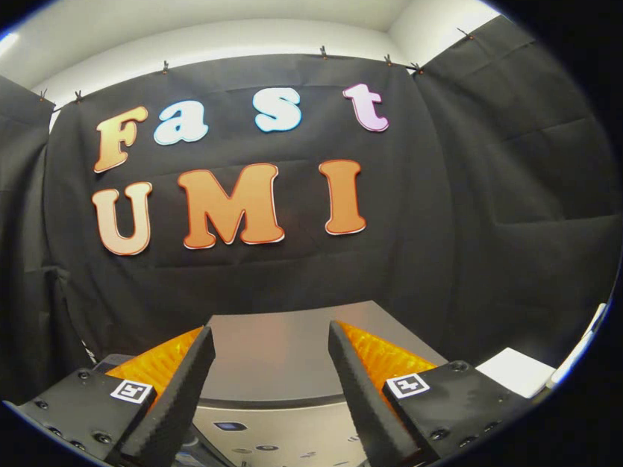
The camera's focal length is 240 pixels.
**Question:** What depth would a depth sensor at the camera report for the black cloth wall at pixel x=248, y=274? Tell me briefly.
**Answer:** Looks like 0.888 meters.

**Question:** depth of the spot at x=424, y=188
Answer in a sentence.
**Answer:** I'd estimate 1.001 meters.

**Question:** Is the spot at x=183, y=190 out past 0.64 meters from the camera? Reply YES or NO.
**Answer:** YES

